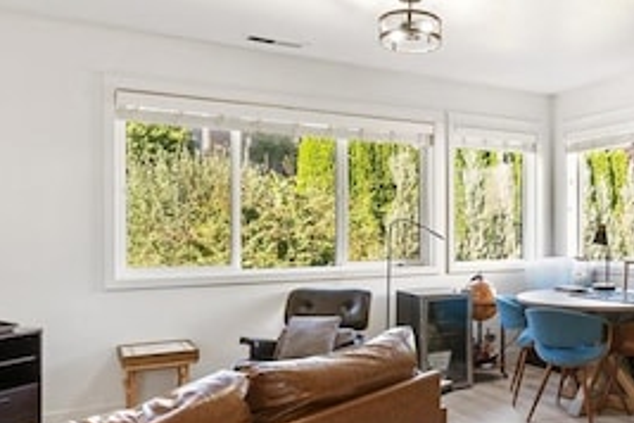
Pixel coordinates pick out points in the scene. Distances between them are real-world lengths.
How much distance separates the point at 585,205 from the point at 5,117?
181 inches

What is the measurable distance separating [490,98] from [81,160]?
337cm

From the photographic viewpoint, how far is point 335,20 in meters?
4.25

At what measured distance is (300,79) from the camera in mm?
5305

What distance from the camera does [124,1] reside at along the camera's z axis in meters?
4.28

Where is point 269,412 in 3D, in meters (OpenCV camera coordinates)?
(-0.13, 0.67, 2.22)

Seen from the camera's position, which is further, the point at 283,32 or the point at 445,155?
the point at 445,155

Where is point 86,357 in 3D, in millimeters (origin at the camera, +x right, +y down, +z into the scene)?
(-1418, 971, 4746)

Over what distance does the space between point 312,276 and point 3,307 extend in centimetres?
198

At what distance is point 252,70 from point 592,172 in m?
3.18

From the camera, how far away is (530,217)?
20.3 ft

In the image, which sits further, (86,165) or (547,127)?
(547,127)

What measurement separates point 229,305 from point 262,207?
2.59 ft

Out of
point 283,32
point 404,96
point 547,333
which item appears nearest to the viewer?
point 547,333

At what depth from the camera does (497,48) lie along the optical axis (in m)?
4.66

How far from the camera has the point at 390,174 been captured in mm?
5671

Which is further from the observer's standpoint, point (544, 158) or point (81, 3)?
point (544, 158)

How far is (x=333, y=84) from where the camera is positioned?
5.40 metres

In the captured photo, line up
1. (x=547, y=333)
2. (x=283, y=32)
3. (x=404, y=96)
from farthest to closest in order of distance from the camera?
(x=404, y=96), (x=283, y=32), (x=547, y=333)

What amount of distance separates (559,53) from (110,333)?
12.3ft

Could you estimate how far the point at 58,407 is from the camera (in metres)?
4.69

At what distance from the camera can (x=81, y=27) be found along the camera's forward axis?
190 inches

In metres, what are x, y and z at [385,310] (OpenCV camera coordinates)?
(0.62, 0.84, 5.50)
